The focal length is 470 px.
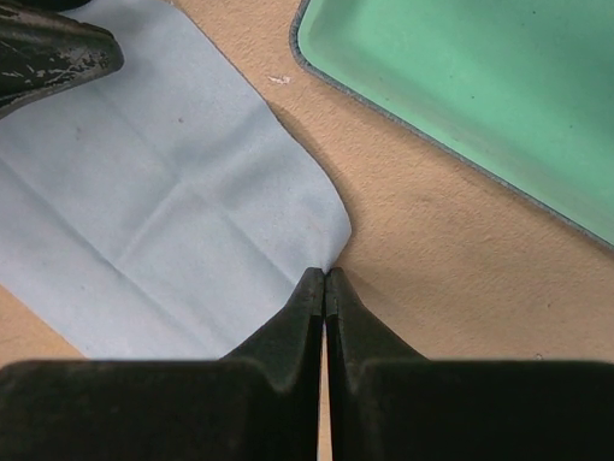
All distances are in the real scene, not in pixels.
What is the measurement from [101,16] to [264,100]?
54mm

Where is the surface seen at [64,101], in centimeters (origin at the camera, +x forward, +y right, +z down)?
(15.6, -7.9, -4.2)

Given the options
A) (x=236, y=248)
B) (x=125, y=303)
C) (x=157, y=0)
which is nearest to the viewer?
(x=157, y=0)

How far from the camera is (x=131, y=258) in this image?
17.4 cm

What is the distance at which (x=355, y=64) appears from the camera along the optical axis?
11.9 cm

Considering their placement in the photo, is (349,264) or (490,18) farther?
(349,264)

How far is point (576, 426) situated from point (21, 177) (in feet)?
0.621

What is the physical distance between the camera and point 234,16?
0.131m

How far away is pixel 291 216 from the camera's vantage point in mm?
150

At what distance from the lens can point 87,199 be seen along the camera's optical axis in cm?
16.9

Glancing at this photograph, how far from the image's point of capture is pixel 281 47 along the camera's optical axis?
0.131m

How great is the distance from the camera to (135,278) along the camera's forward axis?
177 mm

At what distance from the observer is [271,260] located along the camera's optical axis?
0.520 ft

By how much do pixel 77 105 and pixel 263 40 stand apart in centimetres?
6.7

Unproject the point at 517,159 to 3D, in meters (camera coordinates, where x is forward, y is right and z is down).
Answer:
(0.122, 0.055, -0.019)

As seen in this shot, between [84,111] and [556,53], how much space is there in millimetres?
140

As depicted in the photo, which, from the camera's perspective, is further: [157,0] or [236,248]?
[236,248]

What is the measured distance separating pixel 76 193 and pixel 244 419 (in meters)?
0.157

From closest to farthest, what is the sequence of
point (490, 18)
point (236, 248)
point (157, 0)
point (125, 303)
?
point (490, 18) → point (157, 0) → point (236, 248) → point (125, 303)

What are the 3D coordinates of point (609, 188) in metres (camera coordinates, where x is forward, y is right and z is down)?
(0.120, 0.080, -0.011)

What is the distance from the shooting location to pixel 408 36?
12.0cm

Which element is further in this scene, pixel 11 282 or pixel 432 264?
pixel 11 282

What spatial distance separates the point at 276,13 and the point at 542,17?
2.67 inches
